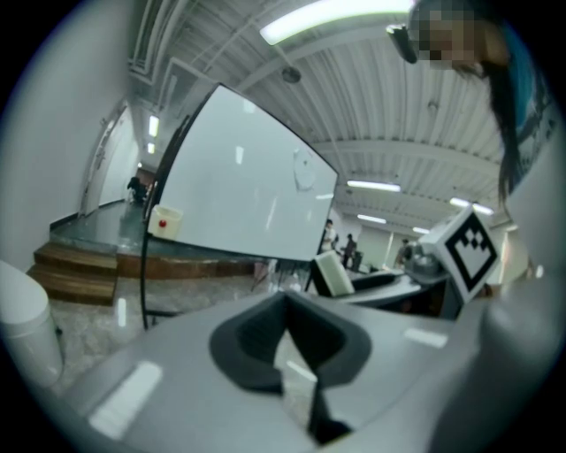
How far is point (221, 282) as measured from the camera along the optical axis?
6.176 ft

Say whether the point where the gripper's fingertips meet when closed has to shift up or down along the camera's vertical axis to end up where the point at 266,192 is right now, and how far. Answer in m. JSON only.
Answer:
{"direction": "up", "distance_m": 0.262}

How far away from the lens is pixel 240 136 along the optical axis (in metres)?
0.649

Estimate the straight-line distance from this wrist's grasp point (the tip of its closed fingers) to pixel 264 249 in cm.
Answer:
78.3

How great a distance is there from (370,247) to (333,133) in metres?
4.563

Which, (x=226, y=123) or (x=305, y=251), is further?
(x=305, y=251)

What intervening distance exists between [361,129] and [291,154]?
6.078 ft

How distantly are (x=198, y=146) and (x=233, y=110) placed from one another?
29.7 centimetres

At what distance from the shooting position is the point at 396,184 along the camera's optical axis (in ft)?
7.628

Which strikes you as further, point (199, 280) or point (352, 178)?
point (352, 178)

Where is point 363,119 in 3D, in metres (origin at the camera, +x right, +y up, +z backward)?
(1.195, 1.614, -1.516)

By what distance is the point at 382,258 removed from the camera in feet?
14.713

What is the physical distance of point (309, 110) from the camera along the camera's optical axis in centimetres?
175.8

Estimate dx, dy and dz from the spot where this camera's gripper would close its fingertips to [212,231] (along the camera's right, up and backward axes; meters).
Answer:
(-0.390, 0.024, -0.548)

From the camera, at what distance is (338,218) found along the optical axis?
14.093 ft

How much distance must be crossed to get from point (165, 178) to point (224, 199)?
308mm

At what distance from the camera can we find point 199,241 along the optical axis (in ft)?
2.050

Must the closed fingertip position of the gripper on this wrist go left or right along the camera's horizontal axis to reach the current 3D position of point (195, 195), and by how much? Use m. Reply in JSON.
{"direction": "left", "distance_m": 0.449}

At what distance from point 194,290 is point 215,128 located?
5.947ft

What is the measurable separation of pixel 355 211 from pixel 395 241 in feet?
6.983

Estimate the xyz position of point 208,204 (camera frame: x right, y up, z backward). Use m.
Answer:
(-0.391, 0.107, -0.625)

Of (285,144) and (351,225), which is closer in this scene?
(285,144)

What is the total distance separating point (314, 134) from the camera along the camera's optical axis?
7.561 feet

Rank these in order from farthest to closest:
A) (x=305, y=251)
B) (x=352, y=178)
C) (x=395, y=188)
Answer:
(x=352, y=178), (x=395, y=188), (x=305, y=251)

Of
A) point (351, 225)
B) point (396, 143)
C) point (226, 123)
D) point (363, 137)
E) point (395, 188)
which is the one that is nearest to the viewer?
point (226, 123)

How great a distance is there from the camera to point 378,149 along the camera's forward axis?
1849 mm

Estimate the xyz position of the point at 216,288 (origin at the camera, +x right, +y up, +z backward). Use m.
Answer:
(-0.974, -0.901, -1.678)
